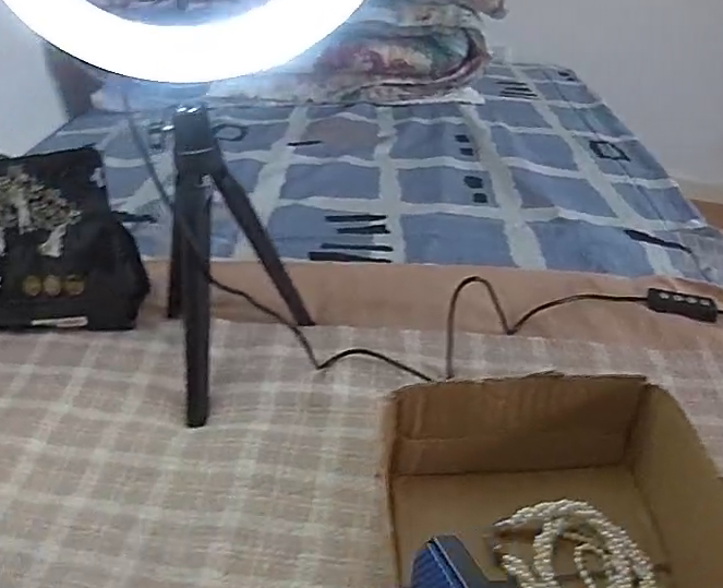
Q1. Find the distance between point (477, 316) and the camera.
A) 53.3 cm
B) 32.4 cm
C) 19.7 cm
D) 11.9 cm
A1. A

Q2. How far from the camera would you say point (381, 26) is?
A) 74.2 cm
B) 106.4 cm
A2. B

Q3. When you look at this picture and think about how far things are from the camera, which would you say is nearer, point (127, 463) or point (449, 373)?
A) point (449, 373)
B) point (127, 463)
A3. B

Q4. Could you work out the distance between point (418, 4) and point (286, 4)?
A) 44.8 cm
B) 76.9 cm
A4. B

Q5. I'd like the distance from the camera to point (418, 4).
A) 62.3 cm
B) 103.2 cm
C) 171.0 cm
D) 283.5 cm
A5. B

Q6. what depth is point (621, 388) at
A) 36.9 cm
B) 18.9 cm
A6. A

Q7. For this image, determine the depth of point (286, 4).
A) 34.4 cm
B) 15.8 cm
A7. A

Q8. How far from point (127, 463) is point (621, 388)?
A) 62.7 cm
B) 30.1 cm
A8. B

